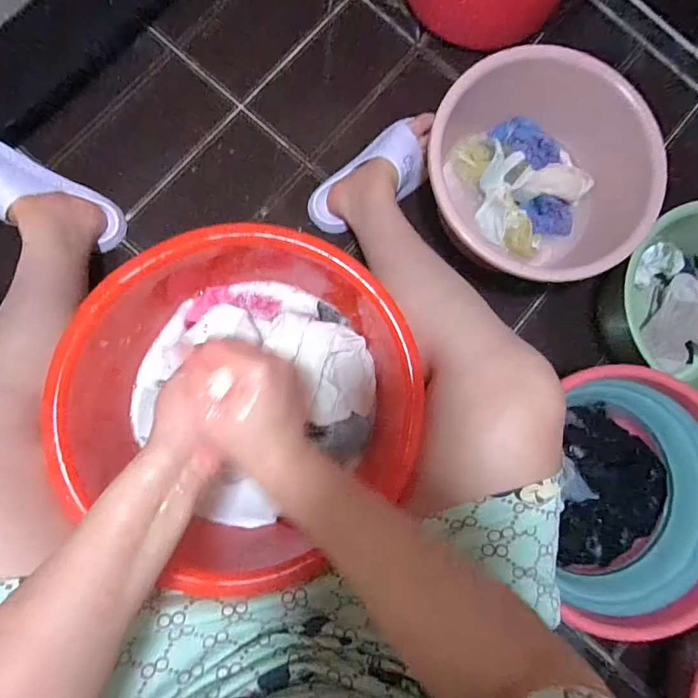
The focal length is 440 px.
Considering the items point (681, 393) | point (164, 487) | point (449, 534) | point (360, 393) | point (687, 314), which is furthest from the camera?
point (687, 314)

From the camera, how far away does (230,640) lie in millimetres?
419

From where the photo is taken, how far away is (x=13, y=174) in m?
0.617

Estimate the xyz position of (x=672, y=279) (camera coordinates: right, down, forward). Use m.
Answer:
(0.549, -0.118, 0.751)

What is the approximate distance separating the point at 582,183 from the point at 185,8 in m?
0.725

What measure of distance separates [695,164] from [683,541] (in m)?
0.757

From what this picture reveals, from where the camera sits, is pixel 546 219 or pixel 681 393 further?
pixel 546 219

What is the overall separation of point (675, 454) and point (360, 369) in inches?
20.87

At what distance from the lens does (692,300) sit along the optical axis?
0.737 m

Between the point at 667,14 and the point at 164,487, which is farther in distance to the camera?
the point at 667,14

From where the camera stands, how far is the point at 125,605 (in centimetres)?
28.7

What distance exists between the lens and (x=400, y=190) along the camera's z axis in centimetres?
74.4

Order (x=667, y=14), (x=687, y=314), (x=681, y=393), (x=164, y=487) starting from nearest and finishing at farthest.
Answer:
(x=164, y=487)
(x=681, y=393)
(x=687, y=314)
(x=667, y=14)

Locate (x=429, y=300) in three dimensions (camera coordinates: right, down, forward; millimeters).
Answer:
(97, -58, 532)

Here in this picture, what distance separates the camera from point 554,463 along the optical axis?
1.362ft

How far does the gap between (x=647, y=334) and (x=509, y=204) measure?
0.328 m

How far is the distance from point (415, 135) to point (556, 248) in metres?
0.307

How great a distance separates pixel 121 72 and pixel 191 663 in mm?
835

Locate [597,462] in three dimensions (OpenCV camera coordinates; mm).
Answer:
(403, 184, 717)

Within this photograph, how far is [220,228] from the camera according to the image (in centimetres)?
43.0

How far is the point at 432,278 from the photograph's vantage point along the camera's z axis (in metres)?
0.547

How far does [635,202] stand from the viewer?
2.213 ft

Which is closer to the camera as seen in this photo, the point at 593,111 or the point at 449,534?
the point at 449,534
